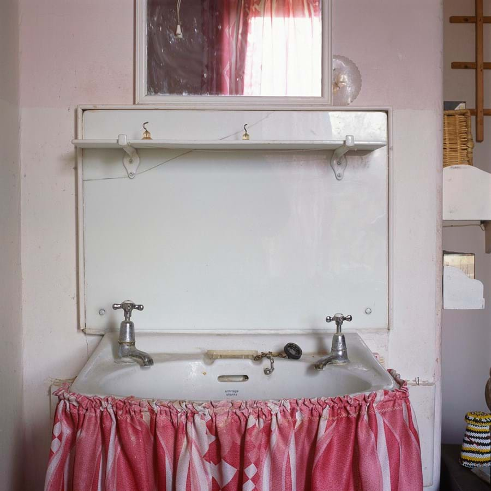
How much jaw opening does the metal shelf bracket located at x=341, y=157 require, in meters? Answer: 0.028 m
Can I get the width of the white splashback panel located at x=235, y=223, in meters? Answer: 0.599 m
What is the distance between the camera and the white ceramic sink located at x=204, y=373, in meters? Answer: 1.473 m
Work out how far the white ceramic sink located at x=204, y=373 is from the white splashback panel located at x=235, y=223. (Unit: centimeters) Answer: 30.2 cm
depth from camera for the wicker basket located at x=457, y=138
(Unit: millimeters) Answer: 1597 mm
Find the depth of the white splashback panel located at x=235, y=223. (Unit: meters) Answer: 1.542 m
